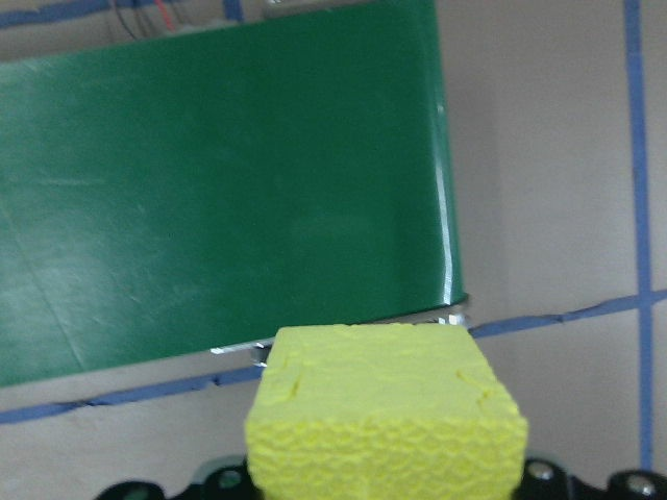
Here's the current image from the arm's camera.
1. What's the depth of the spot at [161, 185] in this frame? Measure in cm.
23.3 cm
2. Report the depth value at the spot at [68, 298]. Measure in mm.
248 mm
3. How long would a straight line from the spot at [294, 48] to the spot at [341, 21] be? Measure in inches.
1.0 in
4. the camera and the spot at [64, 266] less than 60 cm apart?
Yes
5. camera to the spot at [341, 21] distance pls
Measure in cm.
22.9 cm
